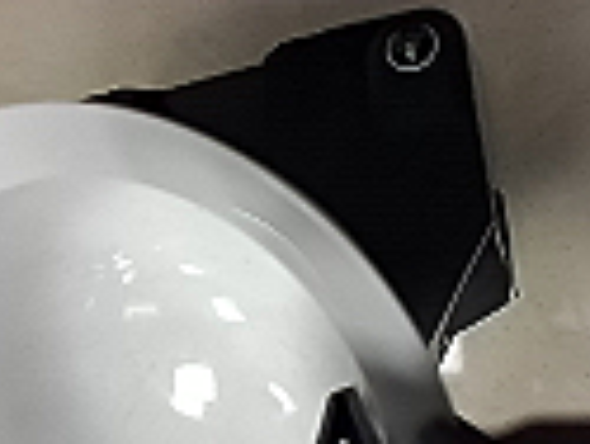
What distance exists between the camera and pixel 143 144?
14.0cm

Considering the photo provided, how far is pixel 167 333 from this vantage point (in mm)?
164

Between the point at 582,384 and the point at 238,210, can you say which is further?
the point at 582,384

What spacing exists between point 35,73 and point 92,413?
3.178ft

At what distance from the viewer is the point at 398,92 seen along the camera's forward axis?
42.7 centimetres

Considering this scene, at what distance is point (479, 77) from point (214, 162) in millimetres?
650

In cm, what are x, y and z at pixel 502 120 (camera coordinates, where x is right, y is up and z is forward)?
(32.2, 15.7, 64.6)

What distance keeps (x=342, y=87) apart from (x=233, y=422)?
372mm

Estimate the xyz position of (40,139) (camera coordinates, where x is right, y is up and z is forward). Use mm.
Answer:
(-84, 27, 145)

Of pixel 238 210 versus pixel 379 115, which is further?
pixel 379 115

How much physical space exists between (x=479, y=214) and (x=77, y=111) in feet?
1.085

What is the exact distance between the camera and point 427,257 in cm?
38.0

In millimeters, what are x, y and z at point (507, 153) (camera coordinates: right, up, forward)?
(326, 105, 640)

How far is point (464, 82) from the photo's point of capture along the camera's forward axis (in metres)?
0.406

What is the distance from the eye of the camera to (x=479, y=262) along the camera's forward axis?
1.224 ft

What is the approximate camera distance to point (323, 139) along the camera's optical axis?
44.9 centimetres

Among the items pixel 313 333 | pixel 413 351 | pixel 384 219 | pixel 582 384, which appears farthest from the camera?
pixel 582 384

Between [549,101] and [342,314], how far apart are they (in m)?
0.648

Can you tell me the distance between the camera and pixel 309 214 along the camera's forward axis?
0.428 feet

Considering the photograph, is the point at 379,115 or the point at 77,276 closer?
the point at 77,276

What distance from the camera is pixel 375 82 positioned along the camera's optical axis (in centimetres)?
43.9

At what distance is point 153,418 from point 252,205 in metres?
0.088

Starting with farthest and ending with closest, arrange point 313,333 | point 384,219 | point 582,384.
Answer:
point 582,384, point 384,219, point 313,333
